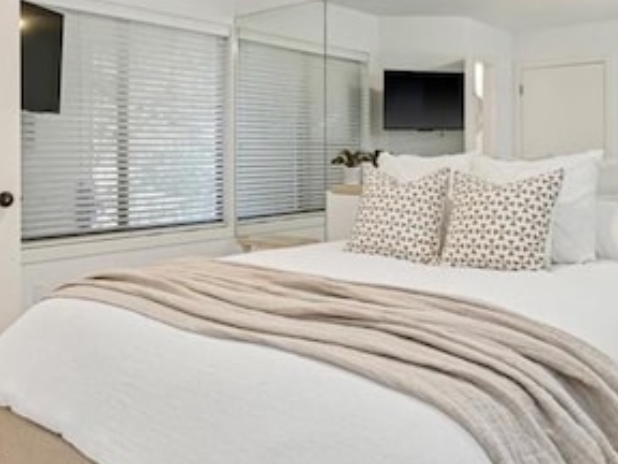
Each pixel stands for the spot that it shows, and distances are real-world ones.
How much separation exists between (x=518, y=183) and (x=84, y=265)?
2460 millimetres

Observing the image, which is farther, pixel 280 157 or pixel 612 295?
pixel 280 157

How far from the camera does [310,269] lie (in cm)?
262

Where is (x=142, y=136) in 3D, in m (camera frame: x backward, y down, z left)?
(-4.23, -0.63, 1.11)

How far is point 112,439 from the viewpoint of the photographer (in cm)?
171

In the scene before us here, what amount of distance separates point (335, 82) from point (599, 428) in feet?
9.77

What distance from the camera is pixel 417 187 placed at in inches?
119

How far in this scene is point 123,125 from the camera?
4.09 m

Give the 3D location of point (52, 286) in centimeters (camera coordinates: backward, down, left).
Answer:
(-370, 32, 149)

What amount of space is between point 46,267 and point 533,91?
278cm

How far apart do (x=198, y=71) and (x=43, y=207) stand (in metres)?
1.53

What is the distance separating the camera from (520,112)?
3.51m

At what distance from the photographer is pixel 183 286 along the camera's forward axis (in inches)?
84.3

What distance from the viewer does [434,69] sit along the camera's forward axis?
148 inches

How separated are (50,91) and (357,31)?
6.27 ft

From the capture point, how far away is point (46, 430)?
1.93m

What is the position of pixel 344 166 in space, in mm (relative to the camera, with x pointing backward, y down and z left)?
(-4257, -425, -204)

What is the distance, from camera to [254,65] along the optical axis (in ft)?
15.3

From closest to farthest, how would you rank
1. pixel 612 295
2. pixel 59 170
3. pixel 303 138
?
pixel 612 295 → pixel 59 170 → pixel 303 138

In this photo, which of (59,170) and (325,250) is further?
(59,170)

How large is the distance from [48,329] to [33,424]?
0.91ft

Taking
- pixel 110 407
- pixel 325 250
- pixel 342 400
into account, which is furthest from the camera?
pixel 325 250

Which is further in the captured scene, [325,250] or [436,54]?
[436,54]
